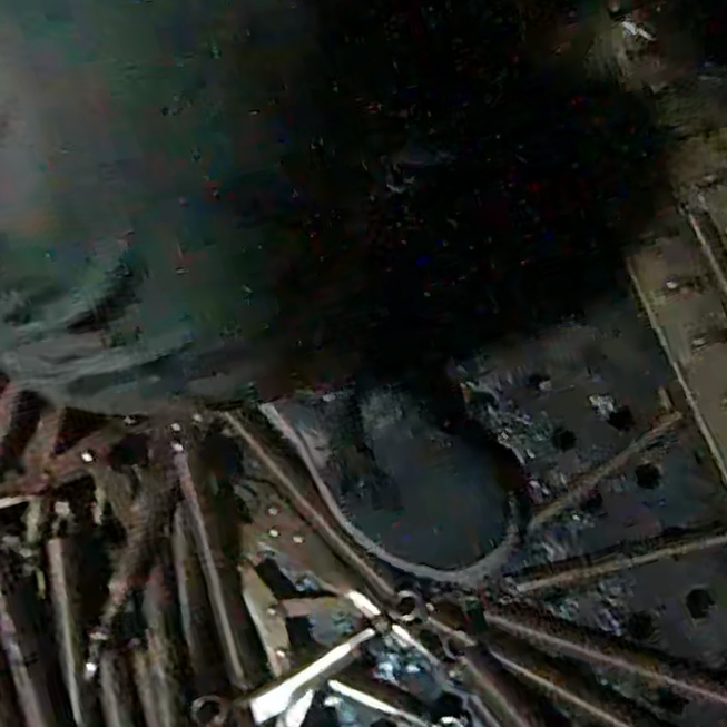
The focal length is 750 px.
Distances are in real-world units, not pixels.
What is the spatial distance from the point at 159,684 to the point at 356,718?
0.136 m

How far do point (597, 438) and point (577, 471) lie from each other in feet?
0.102

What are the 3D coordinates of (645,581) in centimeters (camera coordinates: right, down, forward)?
(21.3, 16.8, 52.7)

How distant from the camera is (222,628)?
547 millimetres

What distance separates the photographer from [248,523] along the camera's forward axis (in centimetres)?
58.9

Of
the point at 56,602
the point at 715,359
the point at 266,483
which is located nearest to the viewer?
the point at 715,359

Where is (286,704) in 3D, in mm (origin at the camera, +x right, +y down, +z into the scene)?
(-44, 230, 515)

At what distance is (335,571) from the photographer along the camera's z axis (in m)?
0.567

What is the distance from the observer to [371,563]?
0.556 meters

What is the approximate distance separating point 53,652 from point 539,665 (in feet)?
1.046

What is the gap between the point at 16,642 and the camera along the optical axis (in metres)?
0.530

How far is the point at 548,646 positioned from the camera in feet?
1.726

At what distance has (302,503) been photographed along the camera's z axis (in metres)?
0.591

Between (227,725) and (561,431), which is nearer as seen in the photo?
(227,725)

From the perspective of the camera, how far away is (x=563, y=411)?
1.916 ft

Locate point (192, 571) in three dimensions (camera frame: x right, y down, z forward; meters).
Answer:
(-0.111, 0.151, 0.561)

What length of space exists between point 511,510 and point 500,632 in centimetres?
9.0

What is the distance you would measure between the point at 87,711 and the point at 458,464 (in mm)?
287

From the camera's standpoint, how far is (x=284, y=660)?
1.770ft

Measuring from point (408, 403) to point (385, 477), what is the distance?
0.195 feet

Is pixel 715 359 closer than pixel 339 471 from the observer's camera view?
Yes

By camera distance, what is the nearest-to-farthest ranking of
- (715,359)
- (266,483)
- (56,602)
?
1. (715,359)
2. (56,602)
3. (266,483)

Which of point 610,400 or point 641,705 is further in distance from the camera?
point 610,400
